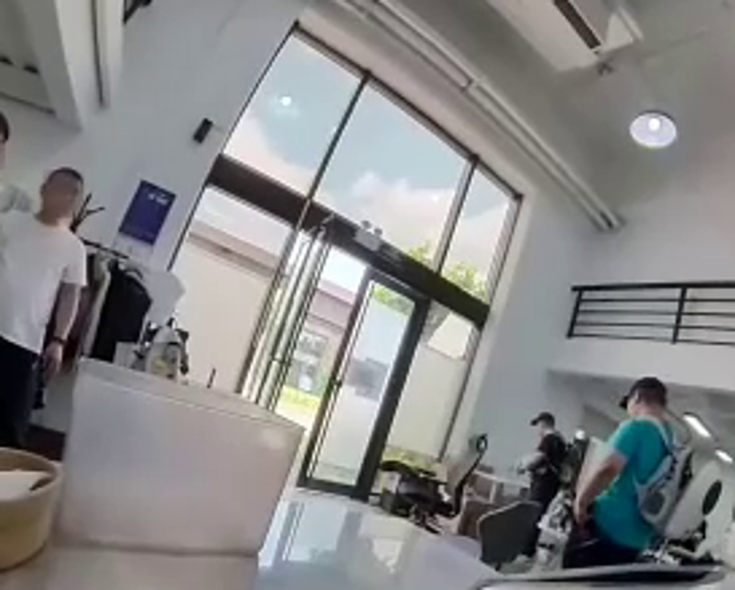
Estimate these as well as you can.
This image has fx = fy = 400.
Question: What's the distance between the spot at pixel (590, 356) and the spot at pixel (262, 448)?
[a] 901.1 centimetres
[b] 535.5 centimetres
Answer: b

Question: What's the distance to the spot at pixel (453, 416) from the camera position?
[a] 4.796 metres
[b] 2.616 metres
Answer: a

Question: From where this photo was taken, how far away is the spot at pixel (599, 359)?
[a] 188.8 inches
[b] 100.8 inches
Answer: a

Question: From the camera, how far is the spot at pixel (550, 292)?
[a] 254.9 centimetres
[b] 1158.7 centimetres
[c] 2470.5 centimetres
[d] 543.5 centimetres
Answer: d

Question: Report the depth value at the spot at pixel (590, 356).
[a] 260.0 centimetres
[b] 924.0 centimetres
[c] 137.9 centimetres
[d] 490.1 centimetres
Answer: d

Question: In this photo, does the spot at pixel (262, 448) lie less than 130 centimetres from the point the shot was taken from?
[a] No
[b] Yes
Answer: b

